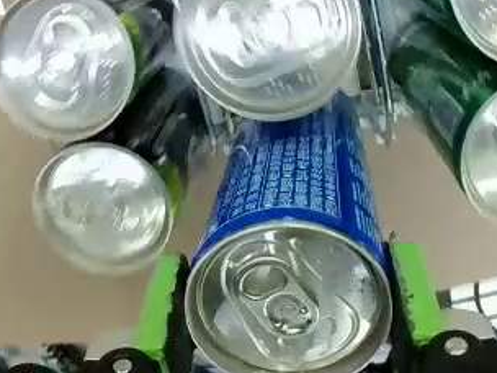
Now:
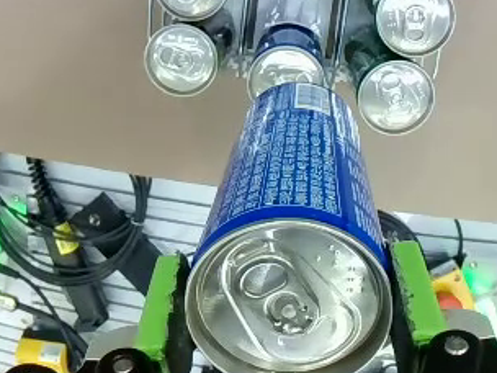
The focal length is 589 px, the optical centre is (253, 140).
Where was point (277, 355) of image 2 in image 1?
moved
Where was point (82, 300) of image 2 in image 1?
out of view
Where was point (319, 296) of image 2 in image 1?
moved
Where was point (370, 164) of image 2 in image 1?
[477, 218]
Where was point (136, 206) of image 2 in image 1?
hidden
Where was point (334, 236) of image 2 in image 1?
moved
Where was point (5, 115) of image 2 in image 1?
out of view
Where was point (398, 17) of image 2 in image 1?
out of view
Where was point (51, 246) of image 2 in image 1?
out of view
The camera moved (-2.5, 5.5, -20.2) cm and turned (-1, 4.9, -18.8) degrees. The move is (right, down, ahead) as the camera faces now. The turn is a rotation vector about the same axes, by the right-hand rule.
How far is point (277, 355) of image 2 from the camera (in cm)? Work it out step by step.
Match in image 1: it moved, so can't triangulate
Depth by eye ~ 14.7 cm
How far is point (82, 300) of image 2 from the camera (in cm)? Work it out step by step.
Match in image 1: out of view, so can't triangulate
Depth by eye ~ 77.6 cm
